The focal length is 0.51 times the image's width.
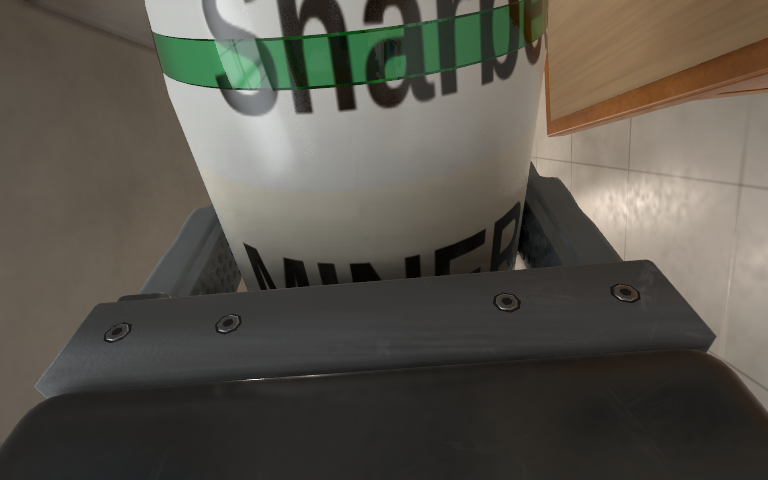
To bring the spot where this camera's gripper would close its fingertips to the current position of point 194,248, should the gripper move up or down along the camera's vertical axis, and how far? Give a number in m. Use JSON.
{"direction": "down", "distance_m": 0.028}

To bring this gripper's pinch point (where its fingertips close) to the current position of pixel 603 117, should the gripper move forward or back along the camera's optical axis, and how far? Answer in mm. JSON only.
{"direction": "forward", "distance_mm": 267}

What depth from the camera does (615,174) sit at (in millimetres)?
1968

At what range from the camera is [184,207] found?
2931 millimetres

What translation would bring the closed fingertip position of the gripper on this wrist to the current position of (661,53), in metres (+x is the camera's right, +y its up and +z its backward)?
(0.229, 0.126, -0.165)

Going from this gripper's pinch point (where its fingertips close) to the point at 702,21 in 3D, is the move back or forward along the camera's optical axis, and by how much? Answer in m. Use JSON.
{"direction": "forward", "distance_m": 0.120}

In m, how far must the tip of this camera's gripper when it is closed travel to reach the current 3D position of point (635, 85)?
0.329

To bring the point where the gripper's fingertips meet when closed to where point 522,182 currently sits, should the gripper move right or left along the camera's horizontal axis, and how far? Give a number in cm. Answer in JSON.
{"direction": "right", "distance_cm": 3.8}

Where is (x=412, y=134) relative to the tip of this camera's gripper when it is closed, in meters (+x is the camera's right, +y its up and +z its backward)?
(0.008, -0.007, 0.091)

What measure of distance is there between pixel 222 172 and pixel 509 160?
0.061 meters

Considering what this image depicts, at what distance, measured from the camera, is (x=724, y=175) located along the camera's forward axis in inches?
51.89

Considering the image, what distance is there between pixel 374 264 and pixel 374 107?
0.112ft

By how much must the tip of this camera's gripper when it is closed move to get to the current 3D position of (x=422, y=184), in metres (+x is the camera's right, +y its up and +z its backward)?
(0.011, -0.014, 0.084)

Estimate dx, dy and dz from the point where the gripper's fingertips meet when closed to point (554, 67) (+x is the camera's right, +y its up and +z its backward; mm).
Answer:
(230, 204, -373)

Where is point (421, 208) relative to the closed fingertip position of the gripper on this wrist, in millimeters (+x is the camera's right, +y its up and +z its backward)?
(11, -19, 81)

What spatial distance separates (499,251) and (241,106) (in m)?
0.069

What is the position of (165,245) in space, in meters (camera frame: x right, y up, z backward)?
(-1.439, -0.036, -2.650)

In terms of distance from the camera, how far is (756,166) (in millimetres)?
1199

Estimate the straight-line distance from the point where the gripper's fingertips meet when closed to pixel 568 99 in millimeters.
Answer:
440

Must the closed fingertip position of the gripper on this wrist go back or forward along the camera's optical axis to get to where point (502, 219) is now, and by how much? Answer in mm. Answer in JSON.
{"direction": "back", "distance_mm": 65}
